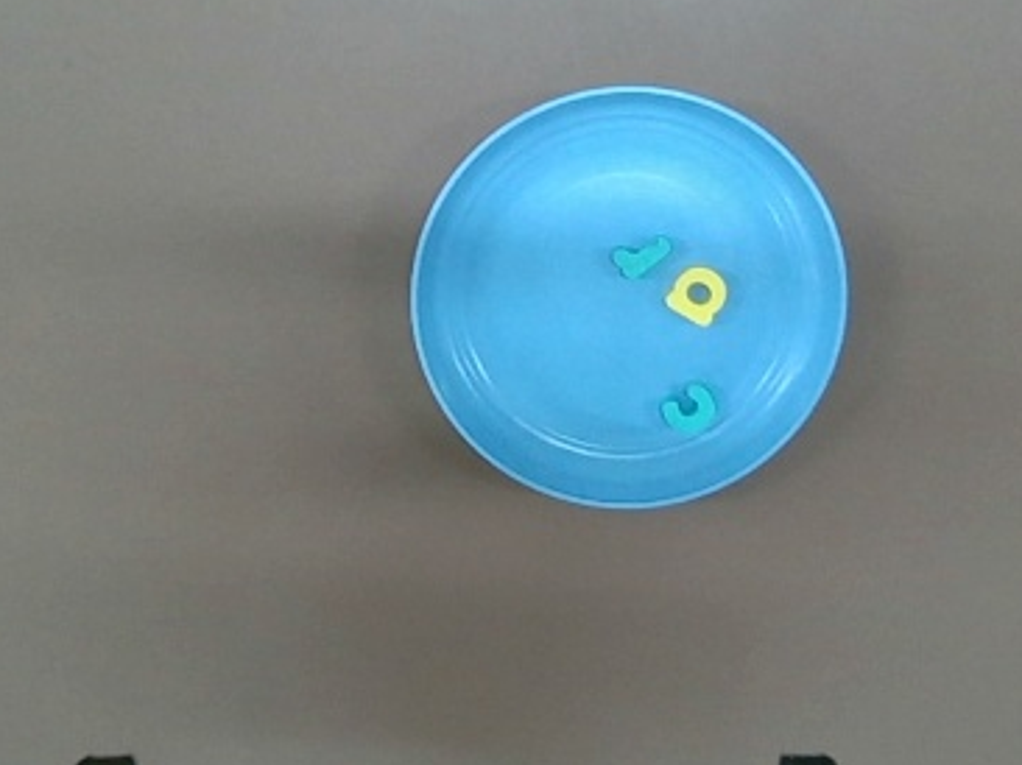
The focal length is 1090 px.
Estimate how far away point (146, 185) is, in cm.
50.9
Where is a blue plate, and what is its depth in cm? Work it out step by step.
Location: (629, 272)
Edges: (411, 297), (844, 297)
Size in the image = 844 - 411 = 433 px
Physical size ~ 19.7 cm
Depth = focal length * physical size / size in the image = 1090 * 19.7 / 433 = 49.6 cm
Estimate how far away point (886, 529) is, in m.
0.55
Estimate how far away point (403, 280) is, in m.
0.52
